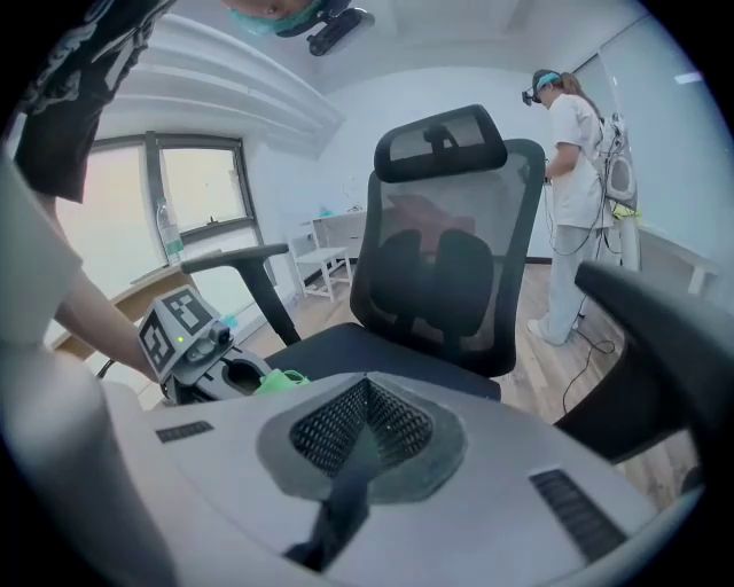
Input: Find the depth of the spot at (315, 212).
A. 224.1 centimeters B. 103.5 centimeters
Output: A
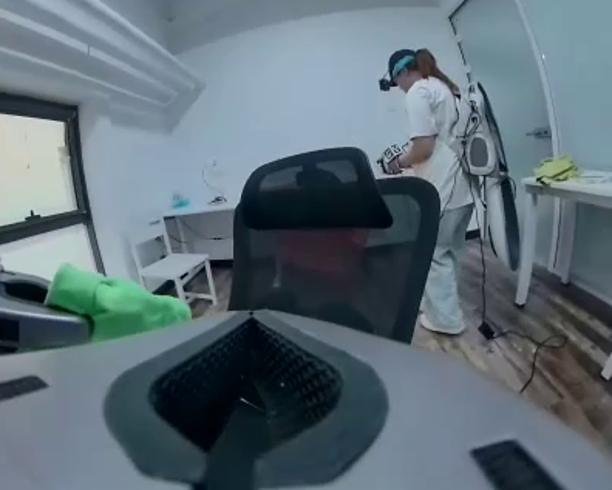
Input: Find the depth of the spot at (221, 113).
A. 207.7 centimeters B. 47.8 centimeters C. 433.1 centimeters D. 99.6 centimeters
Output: A
